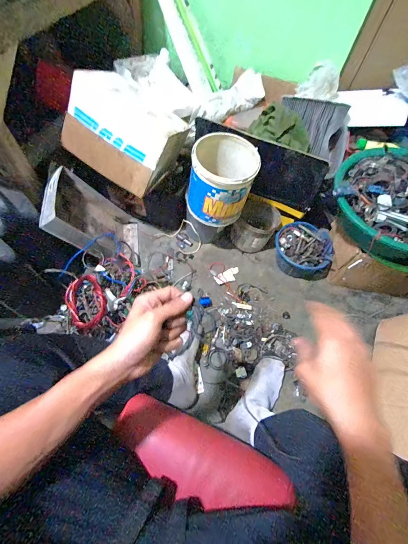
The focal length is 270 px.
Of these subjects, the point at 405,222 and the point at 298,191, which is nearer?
the point at 405,222

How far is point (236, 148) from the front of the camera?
75.3cm

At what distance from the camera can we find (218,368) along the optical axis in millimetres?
775

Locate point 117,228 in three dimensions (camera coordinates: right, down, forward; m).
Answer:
(-0.306, -0.153, 0.937)

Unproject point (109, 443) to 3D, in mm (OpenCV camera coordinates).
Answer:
(-165, 300, 466)

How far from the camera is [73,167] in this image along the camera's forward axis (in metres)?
0.860

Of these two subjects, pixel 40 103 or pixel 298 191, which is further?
pixel 298 191

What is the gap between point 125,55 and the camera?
896 millimetres

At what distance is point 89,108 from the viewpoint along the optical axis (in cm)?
68.6

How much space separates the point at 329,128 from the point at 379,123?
0.156 meters

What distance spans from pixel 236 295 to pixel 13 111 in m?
0.774

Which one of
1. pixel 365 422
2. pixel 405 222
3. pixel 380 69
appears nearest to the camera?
pixel 365 422

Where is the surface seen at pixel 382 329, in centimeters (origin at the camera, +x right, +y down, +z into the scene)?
(52.2, 16.7, 77.3)

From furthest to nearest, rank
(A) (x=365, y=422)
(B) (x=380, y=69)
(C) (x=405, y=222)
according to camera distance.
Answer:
(B) (x=380, y=69) → (C) (x=405, y=222) → (A) (x=365, y=422)

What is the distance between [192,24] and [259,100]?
307mm

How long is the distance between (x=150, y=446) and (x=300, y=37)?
3.954 ft

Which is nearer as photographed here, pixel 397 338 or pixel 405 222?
pixel 405 222

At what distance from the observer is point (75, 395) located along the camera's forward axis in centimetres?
30.8

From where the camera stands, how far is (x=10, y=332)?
733 millimetres

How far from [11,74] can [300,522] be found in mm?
982

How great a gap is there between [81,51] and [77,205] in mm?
418

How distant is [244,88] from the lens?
0.951 metres

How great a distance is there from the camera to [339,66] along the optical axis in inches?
33.97
